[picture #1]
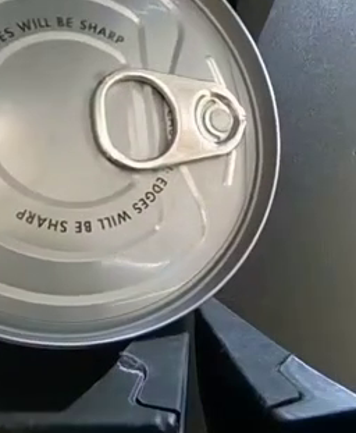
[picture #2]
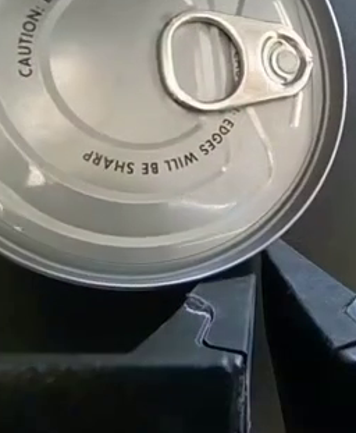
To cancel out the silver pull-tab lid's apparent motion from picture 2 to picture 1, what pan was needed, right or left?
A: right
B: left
B
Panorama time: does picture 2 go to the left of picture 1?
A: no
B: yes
B
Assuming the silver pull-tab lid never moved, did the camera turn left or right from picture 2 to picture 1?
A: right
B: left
A
